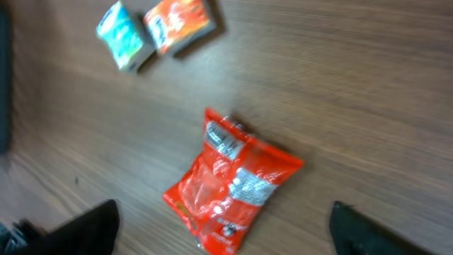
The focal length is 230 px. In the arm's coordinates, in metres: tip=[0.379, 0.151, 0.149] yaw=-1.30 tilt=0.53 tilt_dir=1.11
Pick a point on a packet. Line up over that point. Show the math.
Packet: pixel (241, 167)
Where the gripper would land: (282, 151)
Offset right in the image: about -0.035 m
Offset up in the image: about -0.015 m
Image right, in the arm's axes = (cos(yaw), sin(yaw)) = (cos(-1.30), sin(-1.30)) = (0.267, -0.964)
Image up, in the arm's axes = (-sin(yaw), cos(yaw)) = (0.964, 0.267)
Move = offset right * image right + offset up * image up = -0.035 * (0.267, -0.964) + (-0.015) * (0.964, 0.267) = (-0.024, 0.030) m
New position = tip + move = (0.379, 0.151) + (-0.024, 0.030) = (0.355, 0.181) m
Length of the move = sqrt((-0.024)^2 + 0.030^2) = 0.038 m
Lined up to begin with (within 0.02 m)? 0.038 >= 0.02, so no
